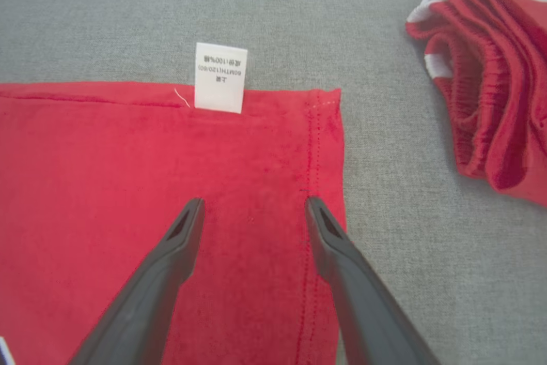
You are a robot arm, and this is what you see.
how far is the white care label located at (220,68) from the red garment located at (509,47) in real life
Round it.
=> 13 centimeters
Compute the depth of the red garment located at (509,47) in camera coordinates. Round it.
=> 11 centimeters
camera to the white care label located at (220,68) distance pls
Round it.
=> 13 centimeters
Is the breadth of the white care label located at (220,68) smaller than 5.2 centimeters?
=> yes
